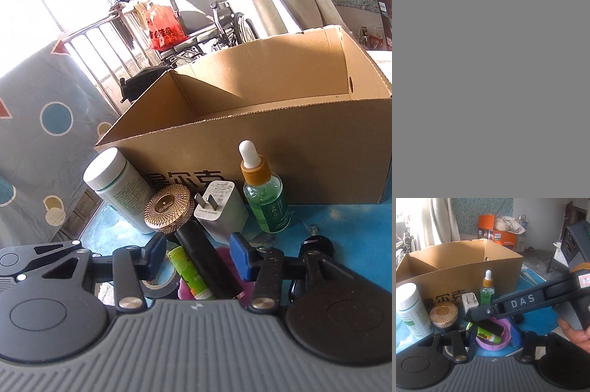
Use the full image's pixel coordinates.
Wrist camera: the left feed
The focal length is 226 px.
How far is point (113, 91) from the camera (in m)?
1.518
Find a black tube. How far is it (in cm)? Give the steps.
Location: (209, 265)
Edges: (196, 269), (218, 254)
Span in the image = √((218 - 196)² + (269 - 254)²) = 27 px
Real span ≈ 2.2 cm
Depth = focal length × real span / span in the image = 226 × 2.2 / 27 = 18.4 cm
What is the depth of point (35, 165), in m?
1.022
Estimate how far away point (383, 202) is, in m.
0.162
